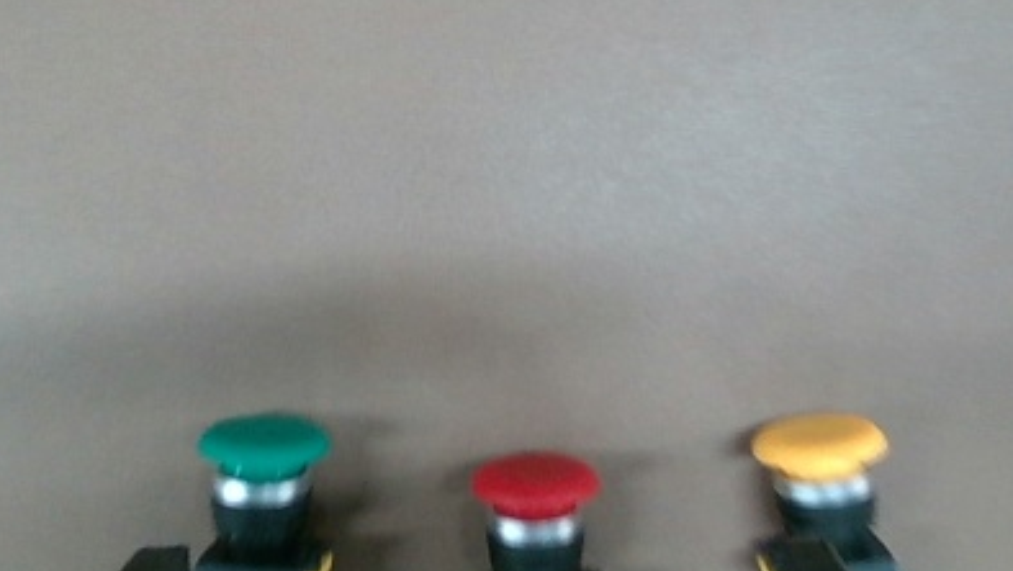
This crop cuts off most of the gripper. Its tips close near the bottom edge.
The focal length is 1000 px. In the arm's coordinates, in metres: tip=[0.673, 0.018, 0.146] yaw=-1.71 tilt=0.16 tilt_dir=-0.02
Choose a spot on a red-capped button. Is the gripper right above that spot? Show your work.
Red-capped button: at (530, 487)
Going straight down, the gripper lands at: (523, 406)
Error right in the picture ≈ 0.003 m
Error up in the picture ≈ -0.020 m
Picture right, in the arm's axes = (cos(yaw), sin(yaw)) = (cos(-1.71), sin(-1.71)) = (-0.139, -0.990)
Picture up, in the arm's axes = (-sin(yaw), cos(yaw)) = (0.990, -0.139)
Move = error right · picture right + error up · picture up = 0.003 · (-0.139, -0.990) + (-0.020) · (0.990, -0.139) = (-0.020, 0.000) m
New position = tip + move = (0.673, 0.018) + (-0.020, 0.000) = (0.653, 0.018) m
Length of the move = √((-0.020)² + 0.000²) = 0.02000 m
Lined up (within 0.02 m)? 0.02000 ≥ 0.02, so no
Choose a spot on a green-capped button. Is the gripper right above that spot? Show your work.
Green-capped button: at (250, 448)
Going straight down, the gripper lands at: (523, 406)
Error right in the picture ≈ -0.078 m
Error up in the picture ≈ -0.007 m
Picture right, in the arm's axes = (cos(yaw), sin(yaw)) = (cos(-1.71), sin(-1.71)) = (-0.139, -0.990)
Picture up, in the arm's axes = (-sin(yaw), cos(yaw)) = (0.990, -0.139)
Move = error right · picture right + error up · picture up = -0.078 · (-0.139, -0.990) + (-0.007) · (0.990, -0.139) = (0.004, 0.078) m
New position = tip + move = (0.673, 0.018) + (0.004, 0.078) = (0.677, 0.096) m
Length of the move = √(0.004² + 0.078²) = 0.078 m
Lined up (within 0.02 m)? 0.078 ≥ 0.02, so no
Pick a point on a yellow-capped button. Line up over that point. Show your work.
Yellow-capped button: at (821, 448)
Going straight down, the gripper lands at: (523, 406)
Error right in the picture ≈ 0.087 m
Error up in the picture ≈ -0.009 m
Picture right, in the arm's axes = (cos(yaw), sin(yaw)) = (cos(-1.71), sin(-1.71)) = (-0.139, -0.990)
Picture up, in the arm's axes = (-sin(yaw), cos(yaw)) = (0.990, -0.139)
Move = error right · picture right + error up · picture up = 0.087 · (-0.139, -0.990) + (-0.009) · (0.990, -0.139) = (-0.021, -0.085) m
New position = tip + move = (0.673, 0.018) + (-0.021, -0.085) = (0.652, -0.067) m
Length of the move = √((-0.021)² + (-0.085)²) = 0.088 m
Lined up before moving (within 0.02 m)? 0.088 ≥ 0.02, so no
